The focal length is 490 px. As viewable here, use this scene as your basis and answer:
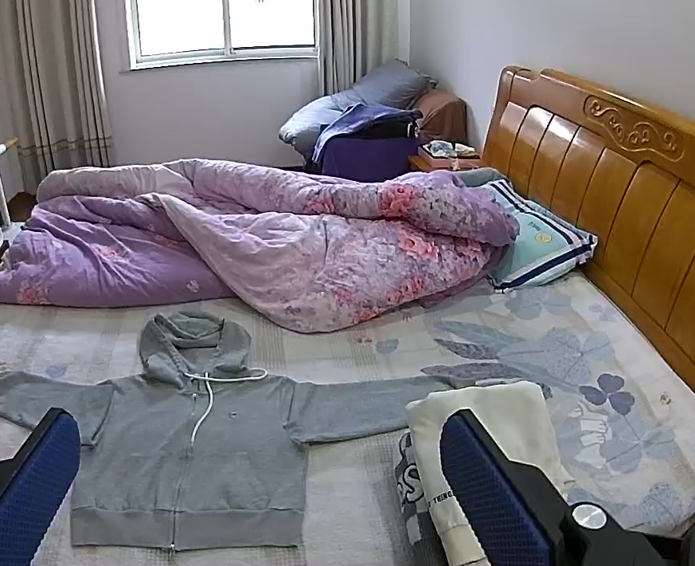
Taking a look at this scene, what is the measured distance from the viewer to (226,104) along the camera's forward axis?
3.40 m

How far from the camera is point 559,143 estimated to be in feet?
5.69

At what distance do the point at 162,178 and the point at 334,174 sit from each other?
116.1 cm

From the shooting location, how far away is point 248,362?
115.8 centimetres

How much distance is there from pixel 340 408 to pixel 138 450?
1.438 feet

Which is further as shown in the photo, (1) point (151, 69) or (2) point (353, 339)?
(1) point (151, 69)

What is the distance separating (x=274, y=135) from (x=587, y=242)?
2.65 m

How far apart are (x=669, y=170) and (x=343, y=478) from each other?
1.24m

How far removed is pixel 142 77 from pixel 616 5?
123.25 inches

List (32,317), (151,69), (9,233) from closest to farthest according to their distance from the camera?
(32,317), (9,233), (151,69)

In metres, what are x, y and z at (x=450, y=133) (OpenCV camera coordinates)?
(0.648, -0.889, 2.826)

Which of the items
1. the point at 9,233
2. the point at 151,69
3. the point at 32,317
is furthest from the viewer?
the point at 151,69

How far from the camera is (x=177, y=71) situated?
10.567 ft

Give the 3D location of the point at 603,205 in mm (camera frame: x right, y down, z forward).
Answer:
(882, -255, 1491)

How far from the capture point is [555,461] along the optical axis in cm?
76.3

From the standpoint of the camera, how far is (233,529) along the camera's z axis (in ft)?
2.48

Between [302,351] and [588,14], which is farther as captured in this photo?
[588,14]

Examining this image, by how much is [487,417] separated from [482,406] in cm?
2.4

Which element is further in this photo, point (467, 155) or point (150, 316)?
point (467, 155)

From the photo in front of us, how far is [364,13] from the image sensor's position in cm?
326.8

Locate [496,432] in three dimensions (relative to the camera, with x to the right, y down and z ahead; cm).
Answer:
(27.0, 25.8, 80.8)

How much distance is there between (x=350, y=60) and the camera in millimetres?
3404

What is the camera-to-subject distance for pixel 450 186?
1.44 meters
